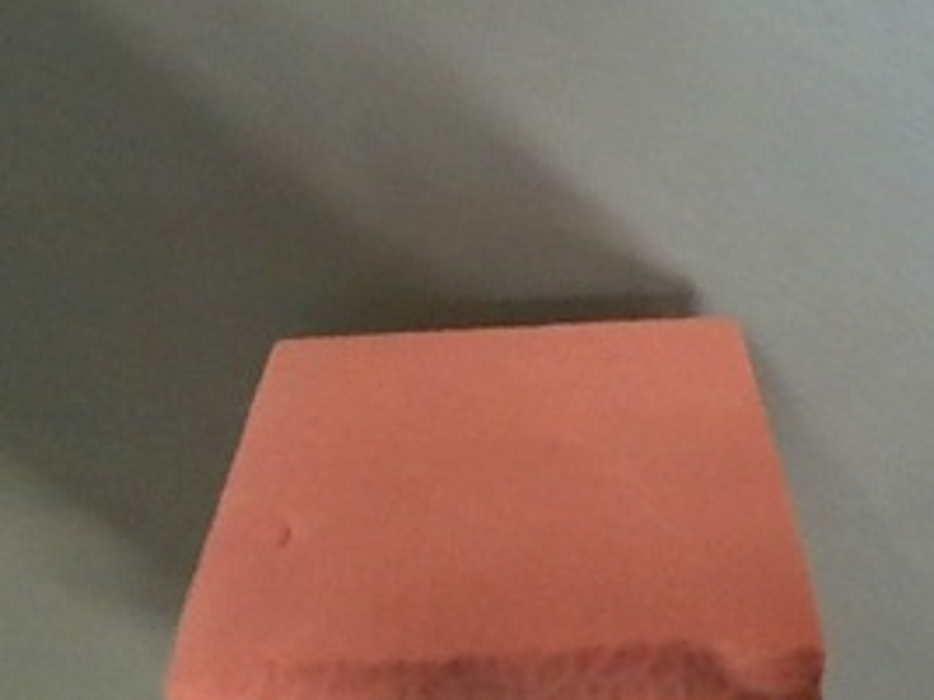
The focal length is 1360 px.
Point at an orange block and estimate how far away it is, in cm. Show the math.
Position in the image: (501, 656)
Edges: (169, 675), (816, 675)
Span in the image = 816 - 169 = 647 px
Actual span ≈ 5.7 cm
Depth = focal length * actual span / span in the image = 1360 * 5.7 / 647 = 12.0 cm
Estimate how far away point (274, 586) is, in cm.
12.5
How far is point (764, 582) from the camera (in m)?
0.12
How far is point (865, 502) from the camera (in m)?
0.19
